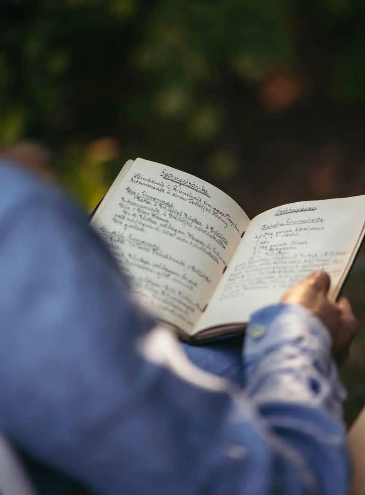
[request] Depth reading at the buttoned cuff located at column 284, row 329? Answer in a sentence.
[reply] By my estimate, the buttoned cuff located at column 284, row 329 is 108.2 cm from the camera.
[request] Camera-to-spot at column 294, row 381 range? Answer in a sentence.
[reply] The camera sees the spot at column 294, row 381 at a depth of 102.2 cm.
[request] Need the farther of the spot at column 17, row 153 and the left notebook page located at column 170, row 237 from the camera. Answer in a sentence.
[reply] Of the spot at column 17, row 153 and the left notebook page located at column 170, row 237, the one sitting further away is the left notebook page located at column 170, row 237.
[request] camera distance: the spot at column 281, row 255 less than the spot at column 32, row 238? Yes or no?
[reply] No
